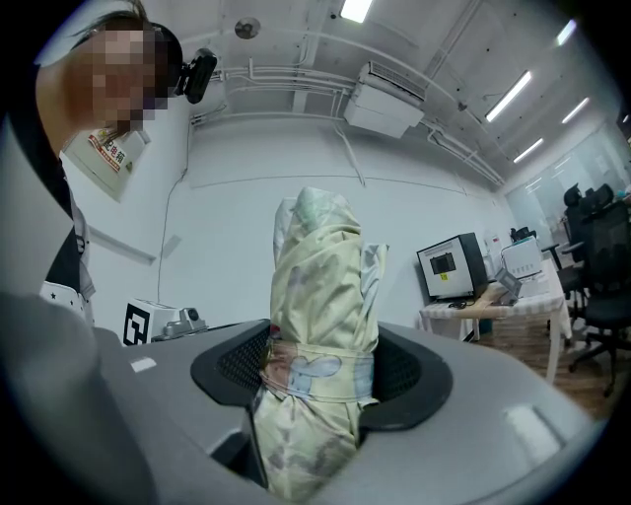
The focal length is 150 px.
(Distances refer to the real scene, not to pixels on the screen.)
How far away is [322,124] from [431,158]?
2.18 m

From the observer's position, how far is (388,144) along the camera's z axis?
1880 mm

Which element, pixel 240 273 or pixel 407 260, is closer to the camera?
pixel 240 273

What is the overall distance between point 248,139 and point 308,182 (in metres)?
0.87

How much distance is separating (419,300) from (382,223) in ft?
2.63

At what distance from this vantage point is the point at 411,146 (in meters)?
2.08

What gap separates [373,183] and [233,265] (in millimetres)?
1526

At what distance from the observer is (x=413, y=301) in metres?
1.15

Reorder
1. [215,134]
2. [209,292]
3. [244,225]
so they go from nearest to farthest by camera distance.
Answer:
1. [209,292]
2. [244,225]
3. [215,134]

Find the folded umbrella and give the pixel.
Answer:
[320, 325]

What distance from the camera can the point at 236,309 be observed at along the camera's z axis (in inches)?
34.05

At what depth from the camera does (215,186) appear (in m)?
1.08

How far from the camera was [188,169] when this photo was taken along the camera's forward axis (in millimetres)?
1064

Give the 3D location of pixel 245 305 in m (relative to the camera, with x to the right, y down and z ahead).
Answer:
(-0.471, 0.365, 0.886)

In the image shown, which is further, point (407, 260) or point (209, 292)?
point (407, 260)

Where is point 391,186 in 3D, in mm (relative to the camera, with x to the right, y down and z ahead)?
(859, -720, 1520)

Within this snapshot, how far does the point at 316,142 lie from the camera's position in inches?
58.32

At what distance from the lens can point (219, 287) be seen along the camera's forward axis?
2.884 feet
